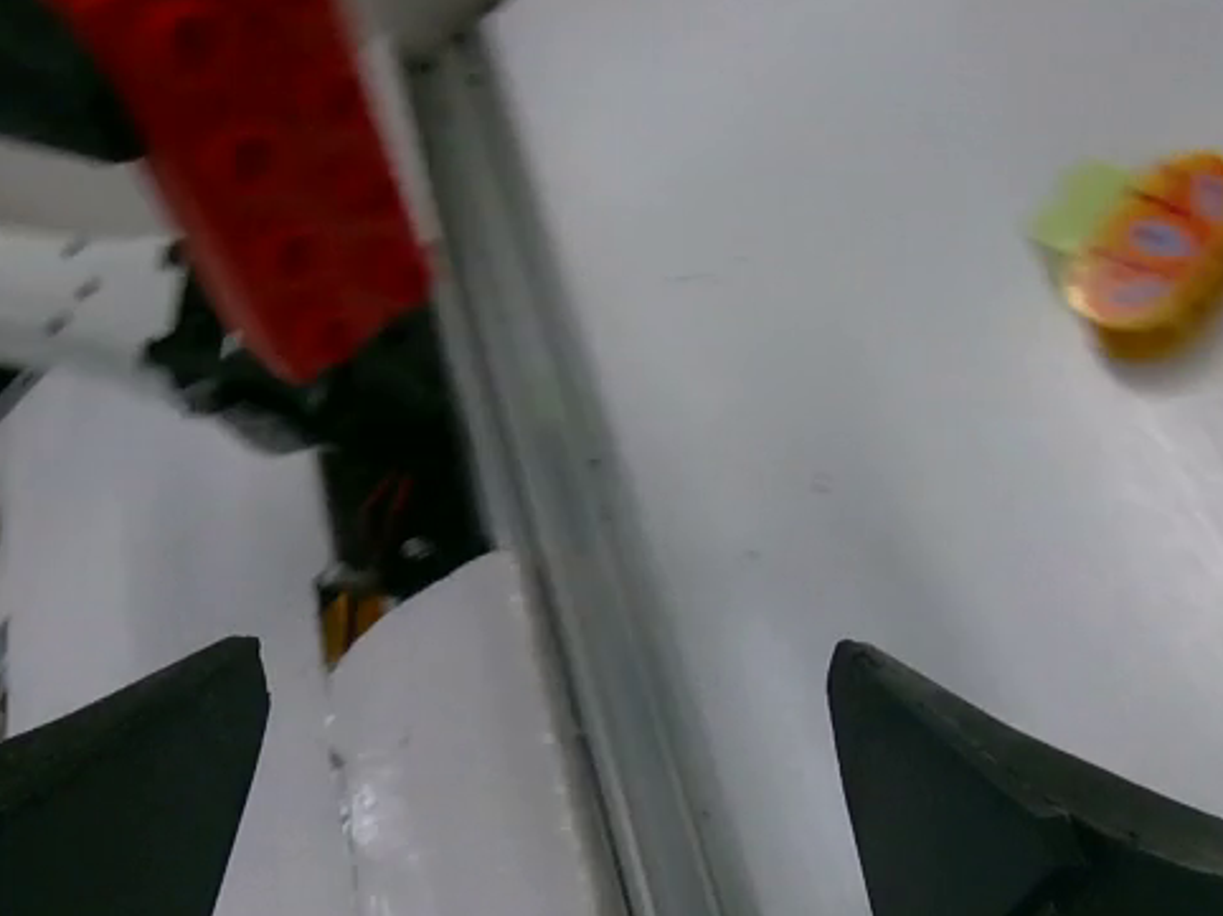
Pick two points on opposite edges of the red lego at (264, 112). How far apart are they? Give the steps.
Actual size ≈ 3.1 cm
Endpoints: (156, 175), (354, 61)
Size in the image = √((354 − 156)² + (175 − 61)²) = 228 px
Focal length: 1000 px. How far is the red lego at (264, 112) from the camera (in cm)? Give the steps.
Distance = focal length × actual size / size in the image = 1000 × 3.1 / 228 = 13.6 cm
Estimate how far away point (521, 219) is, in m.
0.55
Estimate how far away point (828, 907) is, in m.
0.36
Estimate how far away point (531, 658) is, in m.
0.47
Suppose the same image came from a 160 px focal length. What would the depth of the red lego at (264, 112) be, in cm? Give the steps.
Distance = focal length × actual size / size in the image = 160 × 3.1 / 228 = 2.2 cm
